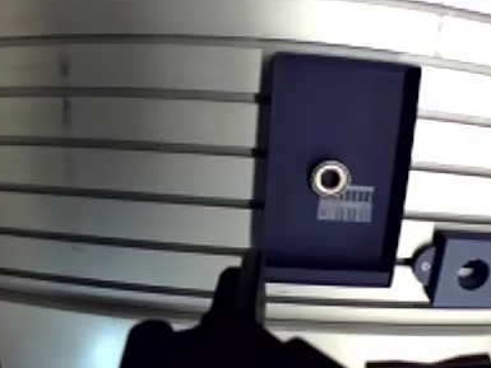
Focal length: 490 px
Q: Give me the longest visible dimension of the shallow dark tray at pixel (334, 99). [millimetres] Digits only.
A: 207
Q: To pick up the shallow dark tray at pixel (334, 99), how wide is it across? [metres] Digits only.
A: 0.140
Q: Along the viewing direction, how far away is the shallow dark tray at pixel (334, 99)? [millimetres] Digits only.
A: 425
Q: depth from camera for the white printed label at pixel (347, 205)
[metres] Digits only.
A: 0.456
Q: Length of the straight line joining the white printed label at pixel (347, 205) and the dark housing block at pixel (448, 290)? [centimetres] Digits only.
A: 13.5
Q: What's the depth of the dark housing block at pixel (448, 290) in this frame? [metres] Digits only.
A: 0.469
